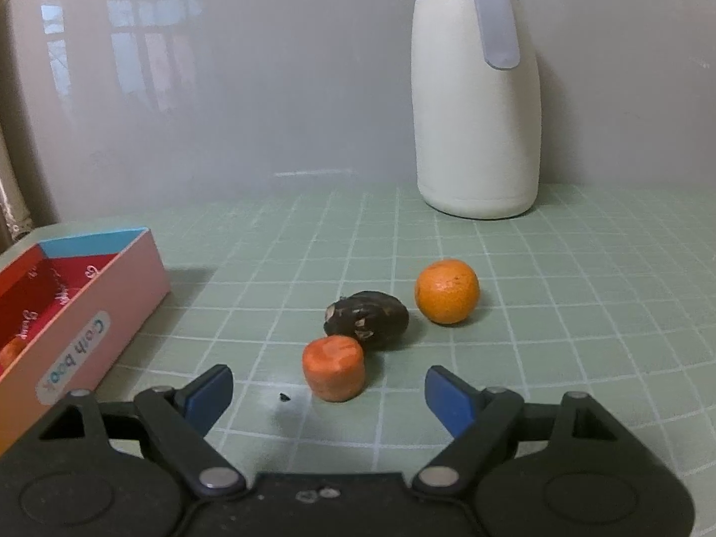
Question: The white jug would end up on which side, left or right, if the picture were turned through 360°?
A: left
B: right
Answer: B

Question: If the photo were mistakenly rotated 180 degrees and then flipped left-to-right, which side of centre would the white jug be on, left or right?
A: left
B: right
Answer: B

